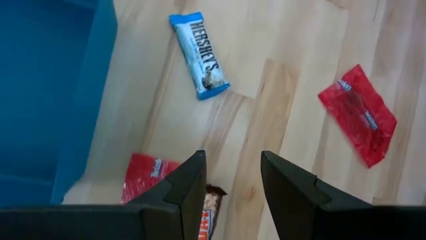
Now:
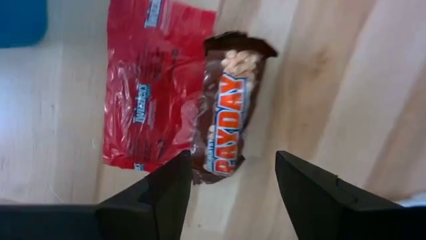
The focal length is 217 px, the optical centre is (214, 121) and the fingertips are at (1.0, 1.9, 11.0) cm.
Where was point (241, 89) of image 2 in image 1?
[208, 216]
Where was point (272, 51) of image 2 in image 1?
[224, 192]
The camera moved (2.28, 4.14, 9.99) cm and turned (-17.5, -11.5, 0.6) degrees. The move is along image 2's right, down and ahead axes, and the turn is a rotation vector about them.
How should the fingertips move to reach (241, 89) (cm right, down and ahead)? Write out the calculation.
Match in image 1: (208, 216)
Lens distortion: small
With the camera's turn undone = (208, 216) rotated by (17.5, 11.5, -0.6) degrees = (252, 145)
Disparity in y = 145 − 89 = 56 px
Pixels from centre = 145 − 121 = 24 px
Depth = (focal length × move down − pixels from centre × move ahead) ÷ disparity = (217 × 4.14 − 24 × 9.99) ÷ 56 = (898.38 − 239.76) ÷ 56 = 658.62 ÷ 56 = 11.8 cm
Right of the camera = (x − centre x) × depth ÷ focal length = (241 − 214) × 11.8 ÷ 217 = 1.5 cm
Down from the camera = (y − centre y) × depth ÷ focal length = (89 − 121) × 11.8 ÷ 217 = -1.7 cm
Offset = (right, down, depth) − fingertips = (1.5, -1.7, 11.8) − (1.0, 1.9, 11.0) = (0.5, -3.6, 0.8) cm
Is that point where the fingertips would close? no
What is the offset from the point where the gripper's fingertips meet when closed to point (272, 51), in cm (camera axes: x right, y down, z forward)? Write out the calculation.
Match in image 1: (224, 192)
Lens distortion: small
With the camera's turn undone = (224, 192) rotated by (17.5, 11.5, -0.6) degrees = (268, 124)
Disparity in y = 124 − 51 = 73 px
Pixels from centre = 124 − 121 = 3 px
Depth = (focal length × move down − pixels from centre × move ahead) ÷ disparity = (217 × 4.14 − 3 × 9.99) ÷ 73 = (898.38 − 29.97) ÷ 73 = 868.41 ÷ 73 = 11.9 cm
Right of the camera = (x − centre x) × depth ÷ focal length = (272 − 214) × 11.9 ÷ 217 = 3.2 cm
Down from the camera = (y − centre y) × depth ÷ focal length = (51 − 121) × 11.9 ÷ 217 = -3.8 cm
Offset = (right, down, depth) − fingertips = (3.2, -3.8, 11.9) − (1.0, 1.9, 11.0) = (2.2, -5.7, 0.9) cm
Is that point where the fingertips would close? no
